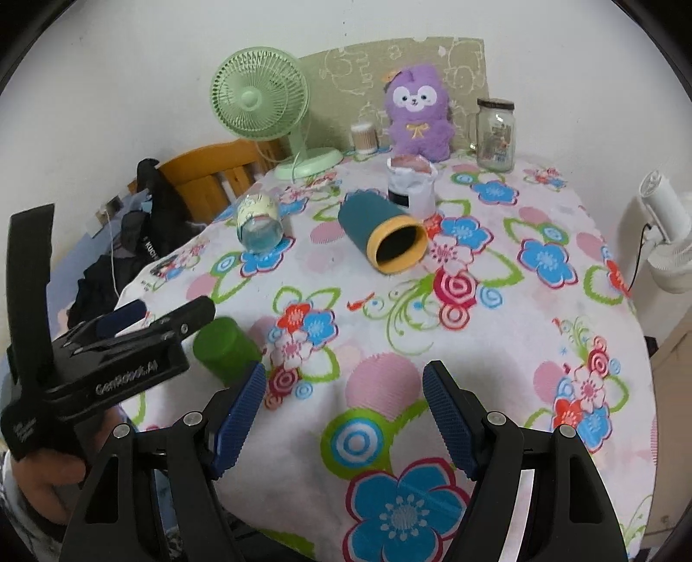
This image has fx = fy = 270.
Checking point (x=350, y=400) against point (x=441, y=391), the farther from the camera turns out to be point (x=350, y=400).
Looking through the camera, point (x=140, y=277) is about 556 mm away.
Point (x=450, y=276) sits 260 mm from the camera.
The camera is separated from point (x=569, y=317) by 189 mm.
Of point (x=483, y=372) and point (x=479, y=130), the one with the larger depth is point (x=479, y=130).
